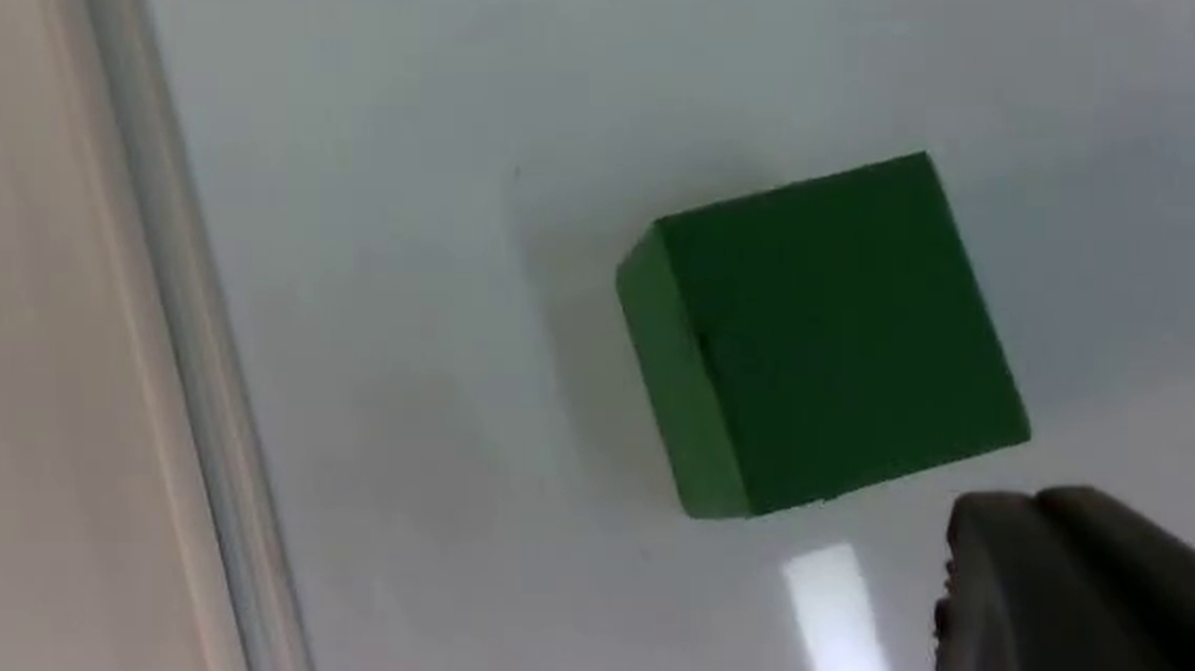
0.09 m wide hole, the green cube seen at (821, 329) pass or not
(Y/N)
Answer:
Y
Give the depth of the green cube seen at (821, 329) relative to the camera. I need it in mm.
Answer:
210 mm
